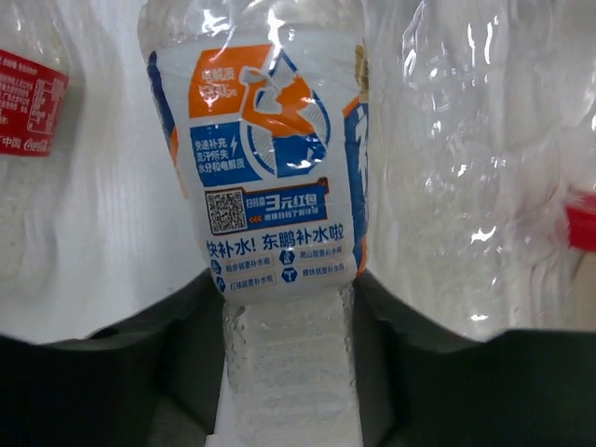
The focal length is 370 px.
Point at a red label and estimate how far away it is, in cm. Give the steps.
Position in the image: (32, 88)
Opposite edges: (34, 62), (34, 155)
Apparent size = 155 − 62 = 93 px
True size ≈ 3.0 cm
Depth = focal length × true size ÷ apparent size = 370 × 3.0 ÷ 93 = 11.9 cm
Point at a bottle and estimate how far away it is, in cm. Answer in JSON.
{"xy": [259, 83], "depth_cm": 8.7}
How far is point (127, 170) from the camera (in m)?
0.156
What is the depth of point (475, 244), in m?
0.188
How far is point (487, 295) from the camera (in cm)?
19.8
